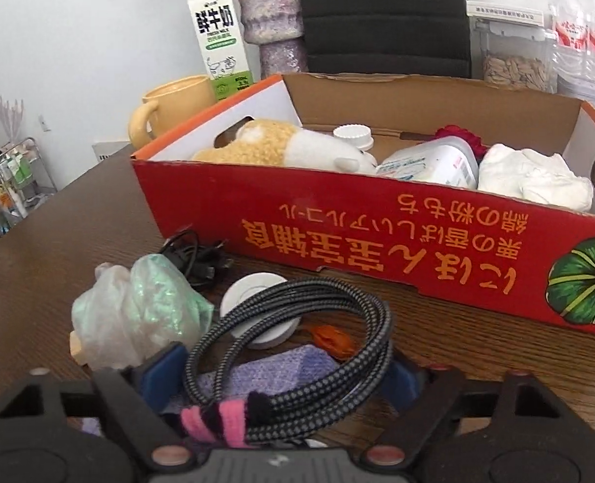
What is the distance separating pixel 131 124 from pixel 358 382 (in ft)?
1.296

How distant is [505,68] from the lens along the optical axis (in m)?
0.398

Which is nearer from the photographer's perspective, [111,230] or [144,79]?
[111,230]

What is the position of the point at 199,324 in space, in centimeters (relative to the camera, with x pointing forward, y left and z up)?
(15.4, 4.3, -3.6)

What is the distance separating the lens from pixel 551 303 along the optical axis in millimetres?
148

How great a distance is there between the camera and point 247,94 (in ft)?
1.095

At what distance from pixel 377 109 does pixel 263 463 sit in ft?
1.202

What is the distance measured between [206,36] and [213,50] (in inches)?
1.10

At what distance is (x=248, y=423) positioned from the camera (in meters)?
0.095

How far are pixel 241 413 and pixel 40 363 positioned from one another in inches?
7.12

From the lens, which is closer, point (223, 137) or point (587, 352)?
point (587, 352)

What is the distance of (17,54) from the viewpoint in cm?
108.1

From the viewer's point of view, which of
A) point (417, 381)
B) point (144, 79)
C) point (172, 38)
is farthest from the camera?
point (144, 79)

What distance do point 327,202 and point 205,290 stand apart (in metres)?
0.095

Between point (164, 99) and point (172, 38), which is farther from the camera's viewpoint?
point (172, 38)

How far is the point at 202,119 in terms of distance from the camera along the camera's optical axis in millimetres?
284

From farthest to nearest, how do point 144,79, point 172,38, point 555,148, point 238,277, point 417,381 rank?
1. point 144,79
2. point 172,38
3. point 555,148
4. point 238,277
5. point 417,381

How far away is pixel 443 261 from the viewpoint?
0.167m

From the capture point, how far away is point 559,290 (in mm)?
142

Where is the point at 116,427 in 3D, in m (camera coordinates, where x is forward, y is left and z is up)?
(0.062, 0.037, -0.038)

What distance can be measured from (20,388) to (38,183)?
1.920 meters

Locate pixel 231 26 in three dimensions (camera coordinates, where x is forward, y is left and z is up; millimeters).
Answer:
(523, 103, 358)

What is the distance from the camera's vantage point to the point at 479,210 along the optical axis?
5.53 inches
